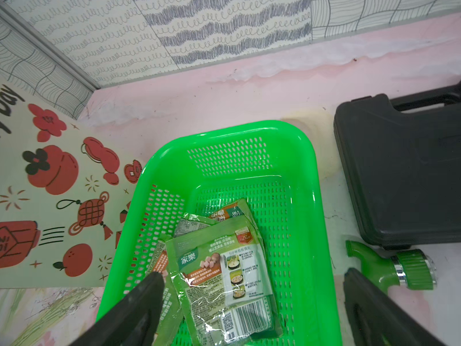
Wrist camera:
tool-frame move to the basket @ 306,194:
Right by 2.5 in; down by 1.5 in; forward by 5.0 in.
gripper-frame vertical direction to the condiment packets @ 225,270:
Down.
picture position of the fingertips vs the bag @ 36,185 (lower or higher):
Lower.
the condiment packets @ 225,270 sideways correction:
Left by 1.4 in.
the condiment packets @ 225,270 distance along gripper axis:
4.5 in.
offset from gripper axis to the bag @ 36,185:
Left by 9.3 in; down by 0.8 in.
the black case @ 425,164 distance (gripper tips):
9.5 in.
